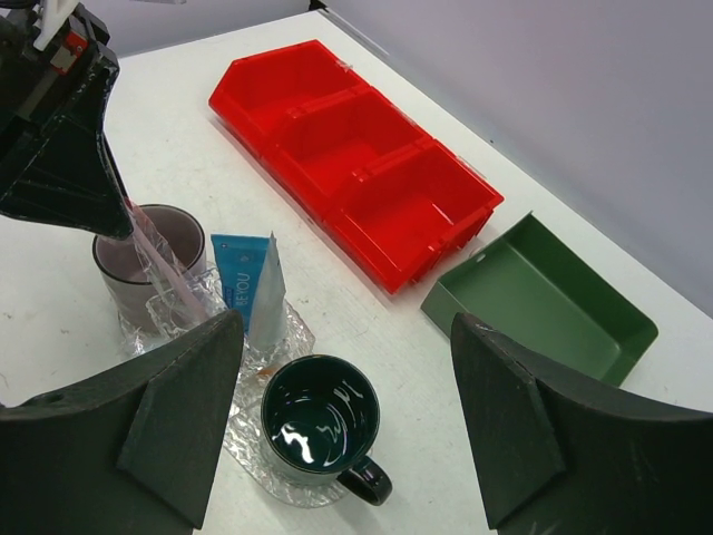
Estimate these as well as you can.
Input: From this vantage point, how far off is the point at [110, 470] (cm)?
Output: It's 6.7 cm away.
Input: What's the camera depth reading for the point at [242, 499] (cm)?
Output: Depth: 35.6 cm.
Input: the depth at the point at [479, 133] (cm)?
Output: 75.8 cm from the camera.
